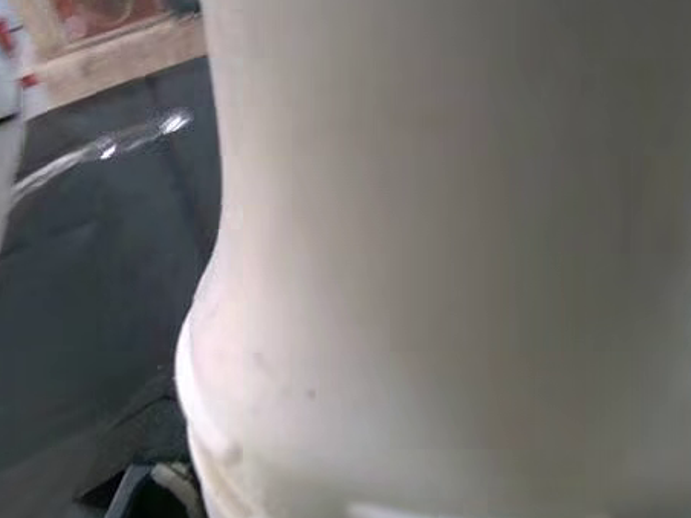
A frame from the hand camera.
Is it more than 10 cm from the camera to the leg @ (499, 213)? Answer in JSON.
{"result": false}

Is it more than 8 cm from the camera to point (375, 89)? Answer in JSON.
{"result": true}

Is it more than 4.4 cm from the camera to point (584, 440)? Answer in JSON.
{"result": true}

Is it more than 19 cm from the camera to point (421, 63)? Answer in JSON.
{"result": false}

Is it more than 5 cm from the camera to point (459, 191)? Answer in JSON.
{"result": true}

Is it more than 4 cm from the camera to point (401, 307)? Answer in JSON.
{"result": true}

